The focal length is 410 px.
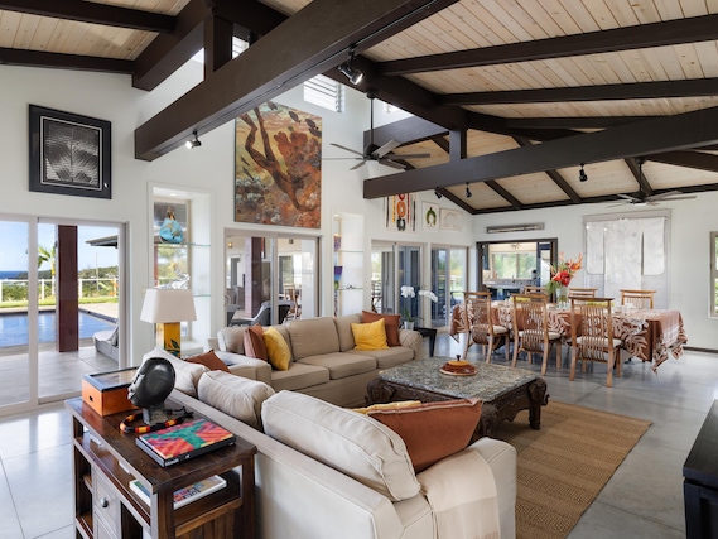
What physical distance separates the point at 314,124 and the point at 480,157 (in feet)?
8.63

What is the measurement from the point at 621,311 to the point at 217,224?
5561 mm

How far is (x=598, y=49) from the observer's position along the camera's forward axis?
3050 millimetres

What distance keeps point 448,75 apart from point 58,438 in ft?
16.5

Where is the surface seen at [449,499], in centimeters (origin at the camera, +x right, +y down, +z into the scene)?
(32, 81, 147)

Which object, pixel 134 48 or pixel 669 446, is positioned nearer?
pixel 669 446

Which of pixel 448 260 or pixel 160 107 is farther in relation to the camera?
pixel 448 260

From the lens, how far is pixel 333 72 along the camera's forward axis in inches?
175

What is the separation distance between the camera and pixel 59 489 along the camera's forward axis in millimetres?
2633

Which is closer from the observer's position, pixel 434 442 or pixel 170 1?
pixel 434 442

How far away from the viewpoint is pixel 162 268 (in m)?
5.03

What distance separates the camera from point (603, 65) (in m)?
3.60

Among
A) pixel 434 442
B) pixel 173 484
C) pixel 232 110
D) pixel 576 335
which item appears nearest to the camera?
pixel 173 484

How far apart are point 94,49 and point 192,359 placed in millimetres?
3256

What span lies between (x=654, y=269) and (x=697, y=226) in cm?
94

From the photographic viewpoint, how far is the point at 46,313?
4199 mm

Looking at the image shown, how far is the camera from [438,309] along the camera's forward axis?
9.20m

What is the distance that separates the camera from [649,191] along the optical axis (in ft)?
24.3

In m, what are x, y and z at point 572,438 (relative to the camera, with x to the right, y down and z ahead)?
(1.75, 1.39, 3.44)

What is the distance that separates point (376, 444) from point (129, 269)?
14.0 feet

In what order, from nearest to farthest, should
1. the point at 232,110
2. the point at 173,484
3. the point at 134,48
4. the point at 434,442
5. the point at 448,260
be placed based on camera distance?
the point at 173,484 < the point at 434,442 < the point at 232,110 < the point at 134,48 < the point at 448,260

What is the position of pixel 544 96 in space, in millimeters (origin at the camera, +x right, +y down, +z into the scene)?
(1915, -1787, 4311)

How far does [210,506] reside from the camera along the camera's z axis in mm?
1438
